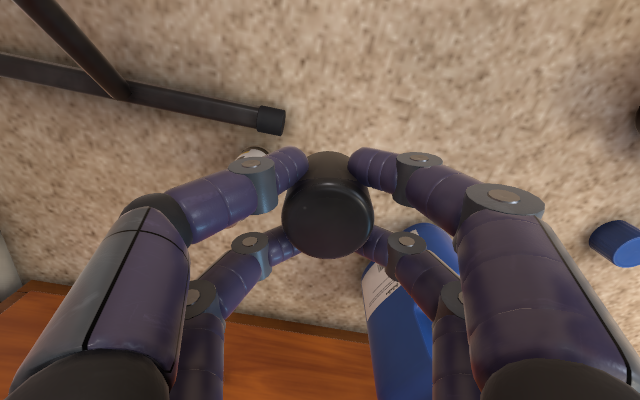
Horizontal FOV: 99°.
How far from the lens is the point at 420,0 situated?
290 millimetres

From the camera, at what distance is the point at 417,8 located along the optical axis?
293 mm

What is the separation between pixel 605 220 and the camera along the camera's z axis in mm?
404

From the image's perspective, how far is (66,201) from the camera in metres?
0.42

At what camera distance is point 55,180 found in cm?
40.1

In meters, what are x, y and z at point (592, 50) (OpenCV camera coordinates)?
(0.304, -0.167, 0.306)

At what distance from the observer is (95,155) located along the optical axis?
1.249ft

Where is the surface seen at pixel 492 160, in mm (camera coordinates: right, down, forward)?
(231, -53, 367)

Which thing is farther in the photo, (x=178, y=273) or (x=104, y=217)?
(x=104, y=217)

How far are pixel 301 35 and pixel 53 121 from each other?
0.34m

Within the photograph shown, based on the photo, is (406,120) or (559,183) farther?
(559,183)

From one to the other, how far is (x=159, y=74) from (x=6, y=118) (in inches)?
8.88

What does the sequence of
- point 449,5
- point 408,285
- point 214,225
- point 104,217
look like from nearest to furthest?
point 214,225, point 408,285, point 449,5, point 104,217

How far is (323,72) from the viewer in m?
0.32

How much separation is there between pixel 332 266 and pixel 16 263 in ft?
1.81

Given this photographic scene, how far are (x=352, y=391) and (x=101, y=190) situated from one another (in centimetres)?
48.4

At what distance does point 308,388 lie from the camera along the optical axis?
1.344 feet

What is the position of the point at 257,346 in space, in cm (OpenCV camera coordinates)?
(-10.3, 24.1, 45.1)

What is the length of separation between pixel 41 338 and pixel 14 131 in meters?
0.50

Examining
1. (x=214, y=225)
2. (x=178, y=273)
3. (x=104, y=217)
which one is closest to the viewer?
(x=178, y=273)

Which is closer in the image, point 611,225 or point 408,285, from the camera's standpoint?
point 408,285

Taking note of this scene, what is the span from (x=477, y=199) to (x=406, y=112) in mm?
288

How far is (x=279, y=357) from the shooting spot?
0.44m
